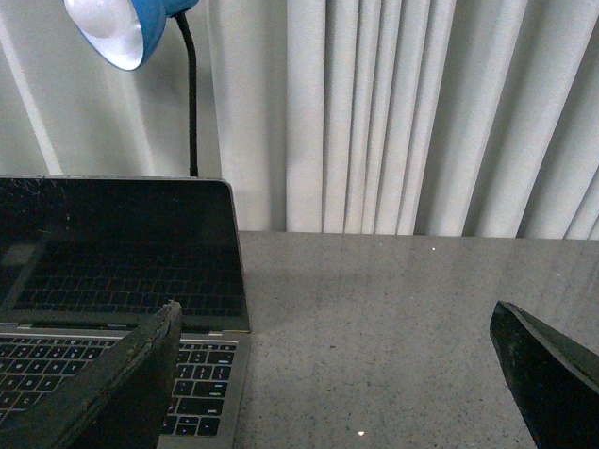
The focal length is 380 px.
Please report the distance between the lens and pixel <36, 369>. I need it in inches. About 14.9 in.
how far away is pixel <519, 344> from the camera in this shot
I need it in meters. Estimated at 0.089 m.
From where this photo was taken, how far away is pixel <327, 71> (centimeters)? 49.0 cm from the camera.
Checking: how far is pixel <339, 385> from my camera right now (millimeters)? That's 373 mm.
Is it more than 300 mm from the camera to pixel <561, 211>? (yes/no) yes
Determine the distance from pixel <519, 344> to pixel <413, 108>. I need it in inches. It comes to 18.4 in.
